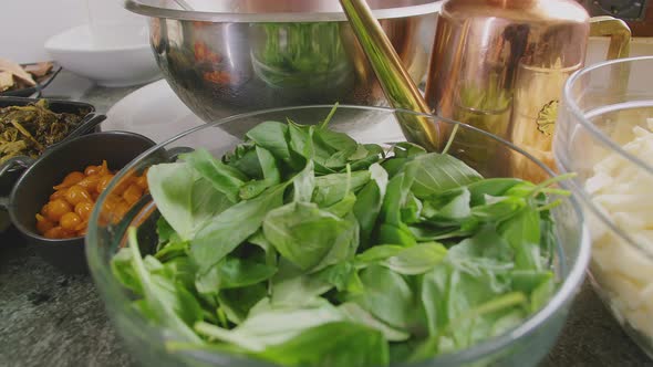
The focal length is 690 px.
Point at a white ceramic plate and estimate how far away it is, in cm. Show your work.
Position in the image: (152, 113)
Endpoints: (106, 113), (203, 122)
Span in pixels = √((203 - 106)² + (122 - 113)²) = 97 px
Physical span ≈ 12.6 cm
Depth = focal length × physical span / span in pixels = 690 × 12.6 / 97 = 89.6 cm
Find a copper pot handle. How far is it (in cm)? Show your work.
Position in the image: (613, 33)
Endpoints: (597, 17), (629, 54)
Span in pixels = √((629 - 597)² + (54 - 17)²) = 49 px
Physical span ≈ 4.7 cm
Depth = focal length × physical span / span in pixels = 690 × 4.7 / 49 = 66.2 cm
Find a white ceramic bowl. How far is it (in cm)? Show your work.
Position in the image: (106, 53)
Endpoints: (45, 43), (155, 61)
Span in pixels = √((155 - 45)² + (61 - 43)²) = 111 px
Physical span ≈ 18.1 cm
Depth = focal length × physical span / span in pixels = 690 × 18.1 / 111 = 112.5 cm
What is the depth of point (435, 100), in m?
0.706
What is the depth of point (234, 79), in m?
0.725
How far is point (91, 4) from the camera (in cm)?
144.1
